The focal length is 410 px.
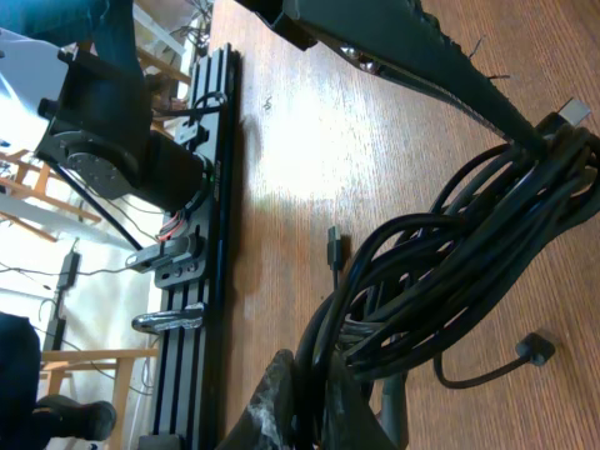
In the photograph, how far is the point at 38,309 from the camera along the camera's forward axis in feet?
7.317

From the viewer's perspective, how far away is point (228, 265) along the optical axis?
0.384 metres

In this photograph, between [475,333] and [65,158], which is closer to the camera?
[475,333]

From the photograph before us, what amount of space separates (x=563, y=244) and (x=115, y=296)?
6.366ft

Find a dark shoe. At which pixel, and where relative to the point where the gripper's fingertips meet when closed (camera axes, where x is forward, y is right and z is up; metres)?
[69,419], offset (1.101, -0.672, -0.529)

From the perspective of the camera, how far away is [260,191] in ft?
1.298

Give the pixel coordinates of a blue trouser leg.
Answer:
[45,15]

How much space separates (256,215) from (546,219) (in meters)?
0.306

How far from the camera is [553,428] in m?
0.202

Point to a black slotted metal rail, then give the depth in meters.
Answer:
(210,238), 0.376 meters

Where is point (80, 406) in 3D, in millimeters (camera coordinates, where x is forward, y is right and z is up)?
(1243, -661, -549)

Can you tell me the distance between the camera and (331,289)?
0.309 m

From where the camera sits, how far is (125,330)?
1734 mm

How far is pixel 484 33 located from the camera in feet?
1.027

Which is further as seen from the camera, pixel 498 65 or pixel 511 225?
pixel 498 65

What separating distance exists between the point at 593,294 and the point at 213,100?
1.293 ft

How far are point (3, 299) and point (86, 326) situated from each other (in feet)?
2.974

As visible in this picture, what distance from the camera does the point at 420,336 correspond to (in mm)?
103

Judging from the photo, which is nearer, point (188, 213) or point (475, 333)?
point (475, 333)

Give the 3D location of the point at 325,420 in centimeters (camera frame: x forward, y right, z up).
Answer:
(6.4, 0.4, -3.1)
